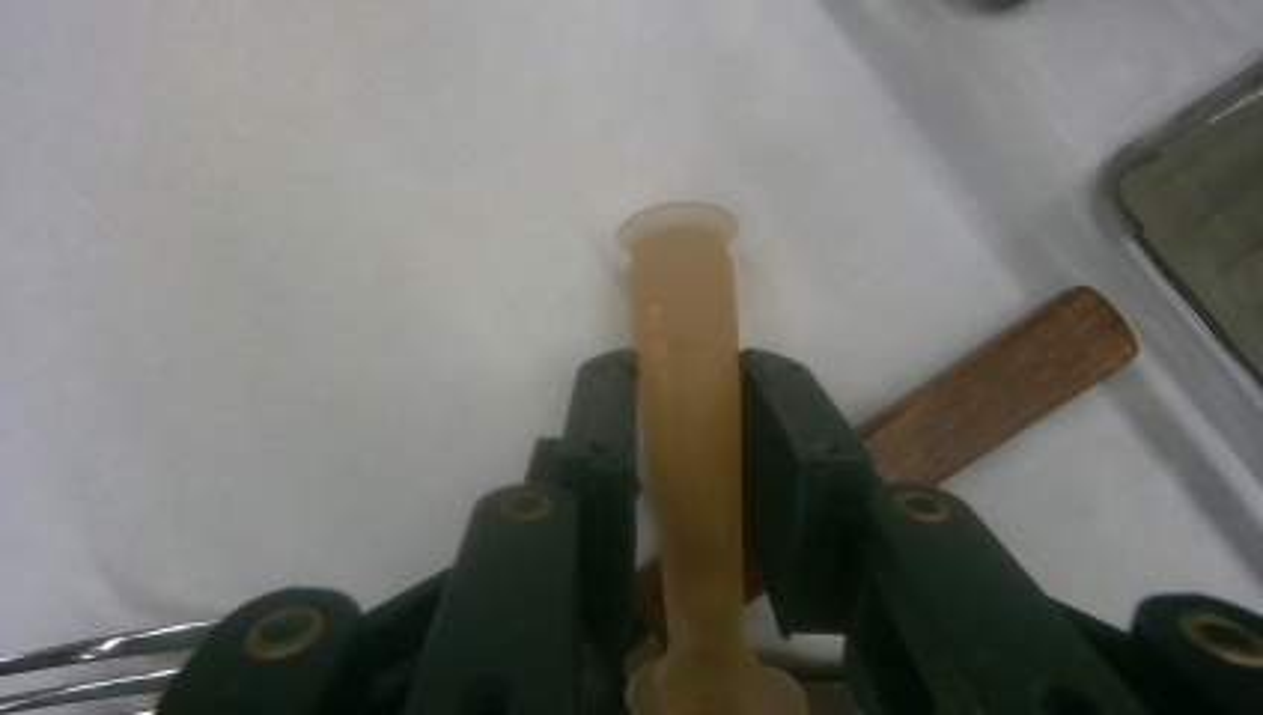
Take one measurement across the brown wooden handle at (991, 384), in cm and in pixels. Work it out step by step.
Physical size ≈ 1.5 cm
Endpoints: (971, 353), (1021, 430)
Size in pixels = sqrt((1021 - 971)^2 + (430 - 353)^2) = 92 px
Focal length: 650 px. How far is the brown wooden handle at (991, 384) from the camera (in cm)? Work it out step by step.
Distance = focal length * physical size / size in pixels = 650 * 1.5 / 92 = 10.6 cm
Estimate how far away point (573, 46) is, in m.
0.131
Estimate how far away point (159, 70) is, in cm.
13.0
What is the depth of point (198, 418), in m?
0.118
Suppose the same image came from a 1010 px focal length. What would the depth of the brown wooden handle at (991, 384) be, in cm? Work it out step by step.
Distance = focal length * physical size / size in pixels = 1010 * 1.5 / 92 = 16.5 cm
